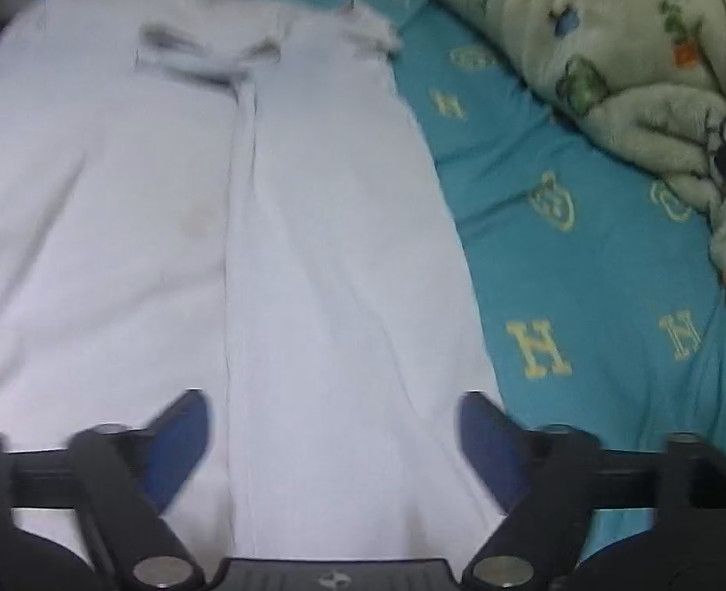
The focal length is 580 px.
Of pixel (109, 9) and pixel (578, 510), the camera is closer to pixel (578, 510).
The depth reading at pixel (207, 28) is 0.533 metres.
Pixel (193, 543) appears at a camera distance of 0.242 metres.
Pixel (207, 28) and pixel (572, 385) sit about 0.477 metres from each other.
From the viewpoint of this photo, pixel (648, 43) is 0.598 metres away.
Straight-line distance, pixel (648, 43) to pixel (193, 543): 0.696 metres.
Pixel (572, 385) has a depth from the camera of 0.377 metres.
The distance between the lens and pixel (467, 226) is 0.463 metres.
